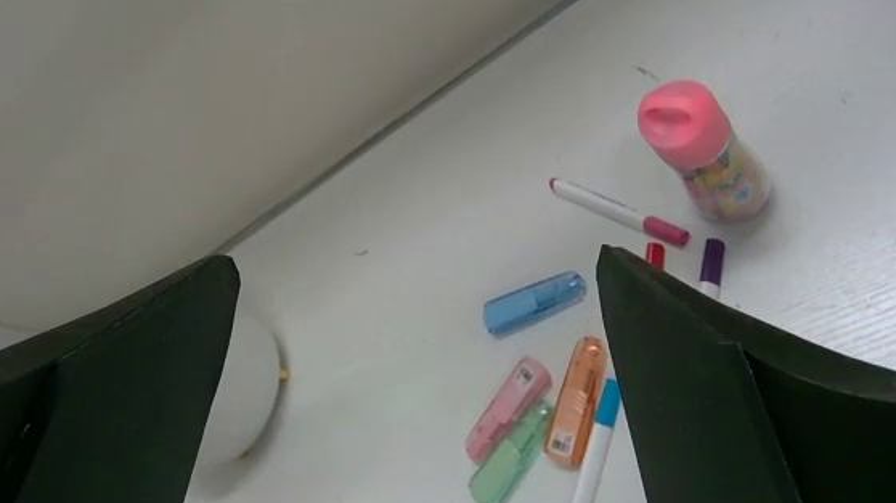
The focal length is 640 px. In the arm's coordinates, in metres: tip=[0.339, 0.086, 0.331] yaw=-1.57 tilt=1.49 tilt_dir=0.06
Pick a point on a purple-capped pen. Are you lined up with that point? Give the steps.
Purple-capped pen: at (712, 267)
Where the gripper would land if it went straight down: (779, 461)
Offset right in the image ≈ -0.004 m
Offset up in the image ≈ 0.118 m
Image right, in the arm's axes = (cos(yaw), sin(yaw)) = (cos(-1.57), sin(-1.57)) = (0.001, -1.000)
Image up, in the arm's axes = (-sin(yaw), cos(yaw)) = (1.000, 0.001)
Move = offset right · image right + offset up · image up = -0.004 · (0.001, -1.000) + 0.118 · (1.000, 0.001) = (0.118, 0.004) m
New position = tip + move = (0.339, 0.086) + (0.118, 0.004) = (0.457, 0.090) m
Length of the move = √(0.118² + 0.004²) = 0.118 m
Lined up (within 0.02 m)? 0.118 ≥ 0.02, so no
